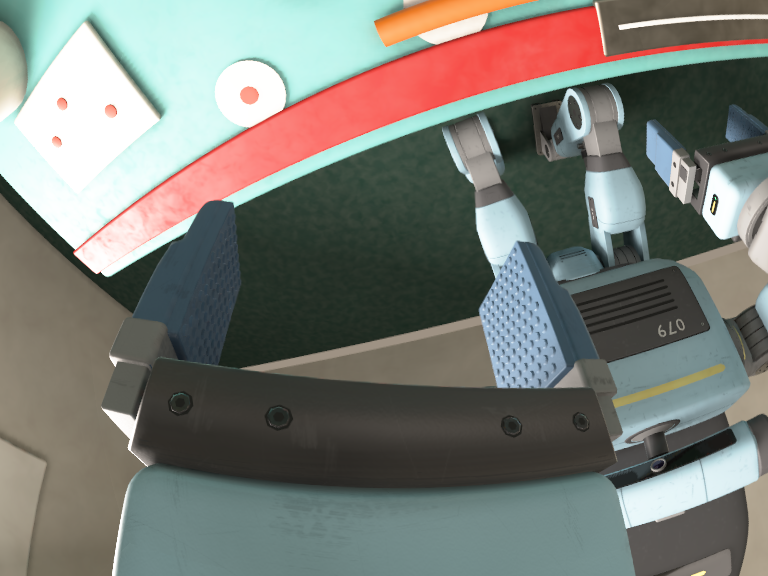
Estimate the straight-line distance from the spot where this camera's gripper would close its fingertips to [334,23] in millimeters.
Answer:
436

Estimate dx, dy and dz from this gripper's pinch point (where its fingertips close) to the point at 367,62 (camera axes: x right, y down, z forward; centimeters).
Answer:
(-1.8, -29.7, 31.8)

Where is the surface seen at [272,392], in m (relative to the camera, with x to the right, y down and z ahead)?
(-0.020, 0.018, 0.063)

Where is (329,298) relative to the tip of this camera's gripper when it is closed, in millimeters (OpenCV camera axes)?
(-304, 69, 1986)

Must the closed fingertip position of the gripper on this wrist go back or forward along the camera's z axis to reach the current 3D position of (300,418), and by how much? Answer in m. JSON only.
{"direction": "back", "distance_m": 0.071}

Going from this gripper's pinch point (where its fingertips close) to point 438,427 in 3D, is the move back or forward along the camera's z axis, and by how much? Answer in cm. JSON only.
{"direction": "back", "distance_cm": 6.7}

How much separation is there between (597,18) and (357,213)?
1349 millimetres

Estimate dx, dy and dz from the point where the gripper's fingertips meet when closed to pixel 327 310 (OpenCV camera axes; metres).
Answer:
(-0.329, 0.142, 2.075)

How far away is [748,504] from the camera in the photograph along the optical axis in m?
0.982

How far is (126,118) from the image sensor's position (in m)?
0.470

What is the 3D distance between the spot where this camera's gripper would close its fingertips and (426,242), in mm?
1673

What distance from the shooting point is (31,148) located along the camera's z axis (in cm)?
48.5

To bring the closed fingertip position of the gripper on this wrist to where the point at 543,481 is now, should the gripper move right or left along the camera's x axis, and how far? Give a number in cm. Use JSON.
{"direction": "right", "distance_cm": 3.4}

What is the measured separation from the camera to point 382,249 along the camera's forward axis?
71.55 inches

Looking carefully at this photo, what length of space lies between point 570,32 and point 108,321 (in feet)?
9.058

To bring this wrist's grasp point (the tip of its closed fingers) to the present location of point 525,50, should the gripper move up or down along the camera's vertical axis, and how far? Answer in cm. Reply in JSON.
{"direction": "up", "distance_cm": 31.0}

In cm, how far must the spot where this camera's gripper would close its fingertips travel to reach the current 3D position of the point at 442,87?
43.6

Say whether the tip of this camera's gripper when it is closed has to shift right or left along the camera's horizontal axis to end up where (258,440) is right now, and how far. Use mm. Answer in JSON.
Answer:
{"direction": "left", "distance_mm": 16}

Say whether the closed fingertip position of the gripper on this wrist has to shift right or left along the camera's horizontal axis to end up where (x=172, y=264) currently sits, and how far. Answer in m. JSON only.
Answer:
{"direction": "left", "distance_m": 0.050}

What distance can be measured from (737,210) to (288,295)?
207.9 centimetres
